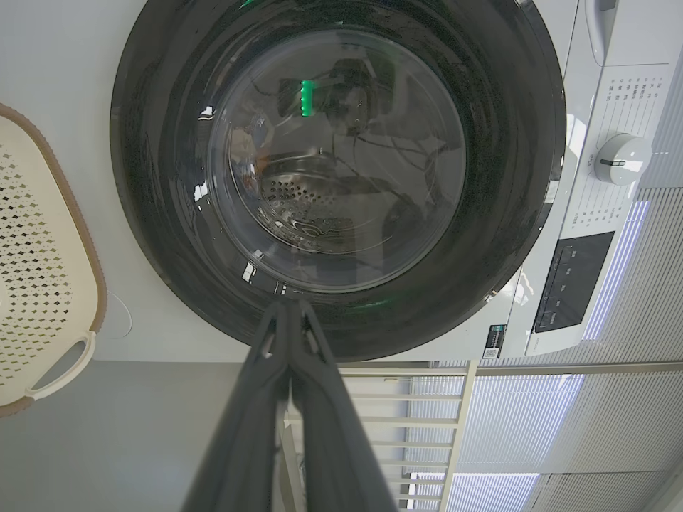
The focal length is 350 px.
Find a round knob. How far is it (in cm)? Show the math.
Location: (623, 157)
Edges: (614, 184), (630, 134)
Size in pixels = √((630 - 614)² + (184 - 134)²) = 52 px
Real size ≈ 5.1 cm
Distance from the camera = focal length · real size / size in pixels = 350 · 5.1 / 52 = 34.3 cm
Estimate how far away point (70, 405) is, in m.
0.548
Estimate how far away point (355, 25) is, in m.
0.322
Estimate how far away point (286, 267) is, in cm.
44.9
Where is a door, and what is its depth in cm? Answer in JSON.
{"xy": [165, 234], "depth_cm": 39.4}
